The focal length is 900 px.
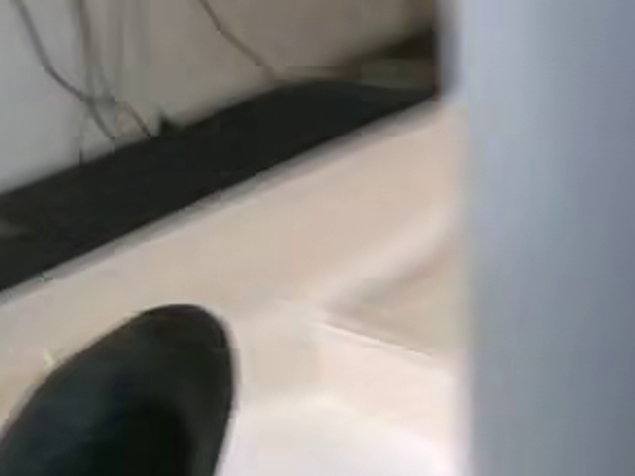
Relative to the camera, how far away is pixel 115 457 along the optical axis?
0.251ft

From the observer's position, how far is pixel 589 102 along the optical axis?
5.1 centimetres

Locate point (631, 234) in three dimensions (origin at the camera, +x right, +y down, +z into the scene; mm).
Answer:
(19, 0, 52)

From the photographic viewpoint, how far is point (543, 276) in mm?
58

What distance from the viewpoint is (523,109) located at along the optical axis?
55mm

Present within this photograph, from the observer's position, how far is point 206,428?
8.6 cm

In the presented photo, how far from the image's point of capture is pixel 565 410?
0.059 metres

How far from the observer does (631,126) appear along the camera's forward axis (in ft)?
0.164

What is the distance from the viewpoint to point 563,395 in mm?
59

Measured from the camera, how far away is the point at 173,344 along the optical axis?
0.091 m
